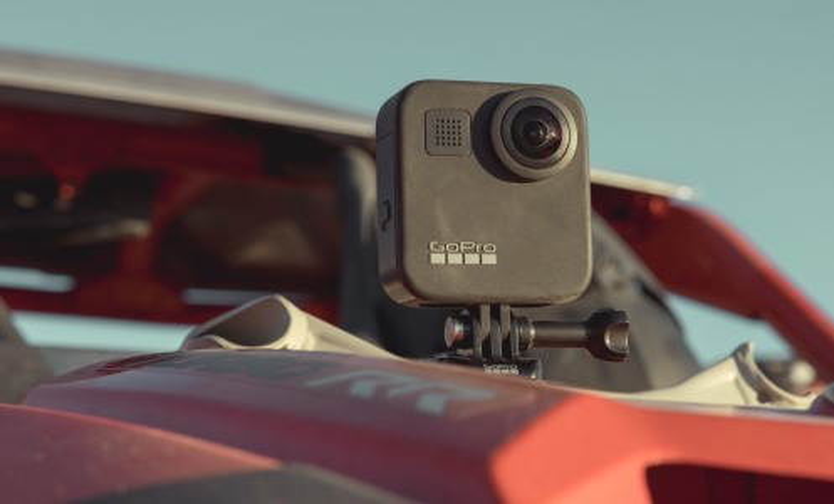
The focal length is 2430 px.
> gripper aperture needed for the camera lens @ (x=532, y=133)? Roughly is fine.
Around 3 centimetres
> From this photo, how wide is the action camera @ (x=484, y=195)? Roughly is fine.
Around 6 centimetres
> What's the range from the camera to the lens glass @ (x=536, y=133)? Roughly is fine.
Around 74 centimetres
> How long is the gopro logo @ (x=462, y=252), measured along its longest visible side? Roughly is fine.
Around 2 centimetres
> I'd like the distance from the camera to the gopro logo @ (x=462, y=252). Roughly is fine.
Around 73 centimetres
